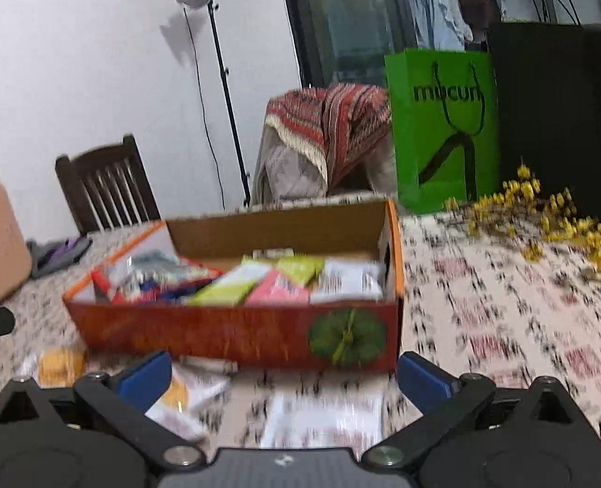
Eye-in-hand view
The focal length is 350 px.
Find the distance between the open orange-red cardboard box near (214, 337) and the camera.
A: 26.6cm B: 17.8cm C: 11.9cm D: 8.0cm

A

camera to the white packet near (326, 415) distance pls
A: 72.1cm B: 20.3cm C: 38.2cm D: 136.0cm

B

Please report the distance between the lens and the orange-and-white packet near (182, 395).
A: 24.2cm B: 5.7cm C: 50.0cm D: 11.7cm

A

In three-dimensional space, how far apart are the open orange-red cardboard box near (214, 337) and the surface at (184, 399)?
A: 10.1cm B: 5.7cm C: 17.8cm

B

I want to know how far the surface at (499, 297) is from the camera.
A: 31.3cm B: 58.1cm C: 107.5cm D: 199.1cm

A

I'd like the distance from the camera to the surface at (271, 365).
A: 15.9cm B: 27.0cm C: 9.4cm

B

